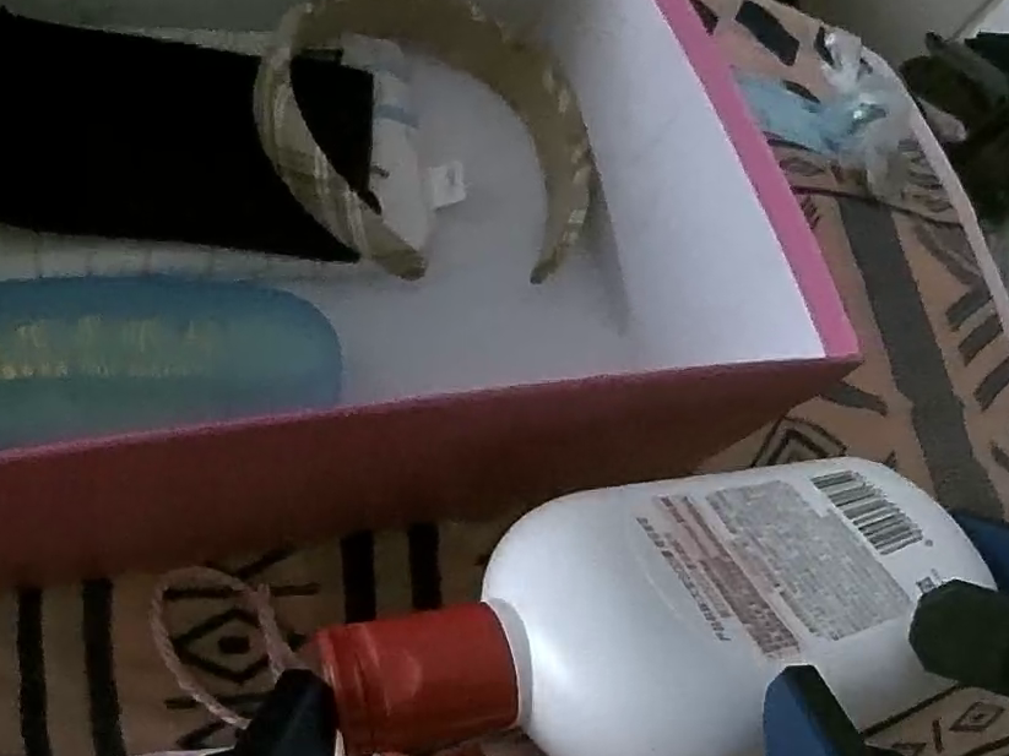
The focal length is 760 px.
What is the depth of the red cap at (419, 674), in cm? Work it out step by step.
True size ≈ 2.1 cm
Opposite edges: (405, 615), (439, 751)
Size in the image = sqrt((439 - 405)^2 + (751 - 615)^2) = 140 px
Depth = focal length * true size / size in the image = 760 * 2.1 / 140 = 11.4 cm
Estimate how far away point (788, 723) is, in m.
0.097
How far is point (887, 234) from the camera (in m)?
0.395
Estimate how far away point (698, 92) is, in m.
0.215
